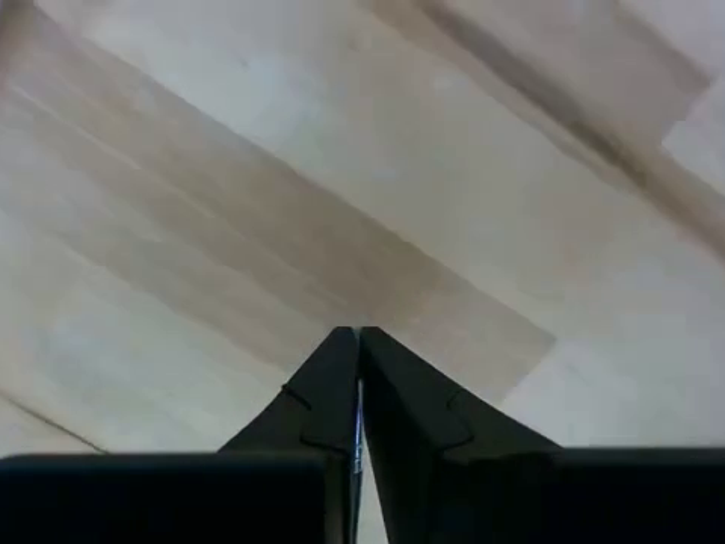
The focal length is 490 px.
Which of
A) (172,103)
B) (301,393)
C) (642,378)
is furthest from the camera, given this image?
(642,378)

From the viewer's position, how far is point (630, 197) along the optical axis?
0.102m

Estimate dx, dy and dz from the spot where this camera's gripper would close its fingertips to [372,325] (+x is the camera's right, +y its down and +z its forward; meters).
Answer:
(0.001, -0.005, 0.004)

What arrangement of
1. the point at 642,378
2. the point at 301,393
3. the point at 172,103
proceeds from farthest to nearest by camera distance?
the point at 642,378
the point at 172,103
the point at 301,393

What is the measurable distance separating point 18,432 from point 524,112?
0.490ft

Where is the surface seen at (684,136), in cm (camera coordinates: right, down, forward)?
(6.1, -2.6, 9.8)

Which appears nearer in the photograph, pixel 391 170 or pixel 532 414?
pixel 391 170

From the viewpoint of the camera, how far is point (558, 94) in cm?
9.5

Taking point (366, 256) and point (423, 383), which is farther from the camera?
point (366, 256)

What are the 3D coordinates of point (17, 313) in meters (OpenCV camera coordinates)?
(-0.085, 0.010, 0.113)

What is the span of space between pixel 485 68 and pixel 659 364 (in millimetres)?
77

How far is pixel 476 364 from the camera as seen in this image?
4.63 inches

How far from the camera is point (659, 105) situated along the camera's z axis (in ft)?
0.313

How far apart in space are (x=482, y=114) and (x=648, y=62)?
0.030m

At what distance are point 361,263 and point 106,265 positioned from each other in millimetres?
59

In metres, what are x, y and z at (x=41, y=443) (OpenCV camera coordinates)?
(-0.089, 0.048, 0.128)

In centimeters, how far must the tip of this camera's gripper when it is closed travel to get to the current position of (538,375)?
4.1

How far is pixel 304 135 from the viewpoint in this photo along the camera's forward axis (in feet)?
0.320

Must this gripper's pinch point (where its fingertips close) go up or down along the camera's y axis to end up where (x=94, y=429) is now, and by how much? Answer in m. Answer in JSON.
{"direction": "down", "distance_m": 0.025}

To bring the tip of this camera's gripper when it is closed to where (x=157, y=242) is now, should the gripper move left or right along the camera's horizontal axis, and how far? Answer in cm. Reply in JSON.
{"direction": "left", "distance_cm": 4.7}

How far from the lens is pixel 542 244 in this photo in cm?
10.6

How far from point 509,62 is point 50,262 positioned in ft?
0.355

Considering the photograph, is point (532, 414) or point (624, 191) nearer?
point (624, 191)

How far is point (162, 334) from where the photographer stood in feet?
0.378

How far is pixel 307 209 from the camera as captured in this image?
0.103 meters

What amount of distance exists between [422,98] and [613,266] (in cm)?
5.4

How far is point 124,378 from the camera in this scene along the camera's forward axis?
12.0 centimetres
